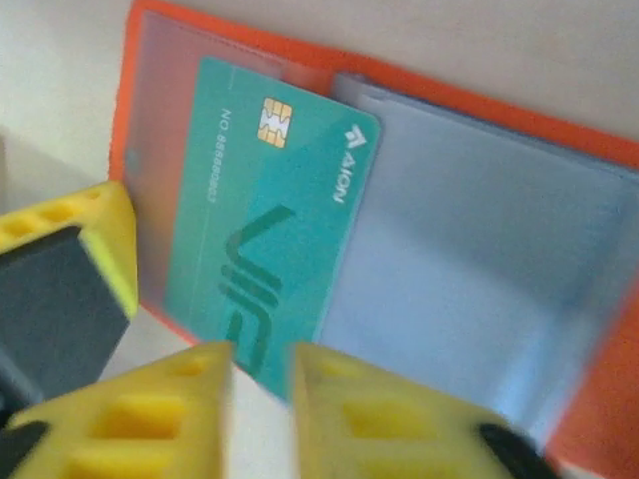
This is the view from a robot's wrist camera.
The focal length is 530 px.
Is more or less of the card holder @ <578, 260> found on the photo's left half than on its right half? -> less
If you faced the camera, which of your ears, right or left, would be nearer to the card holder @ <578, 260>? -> left
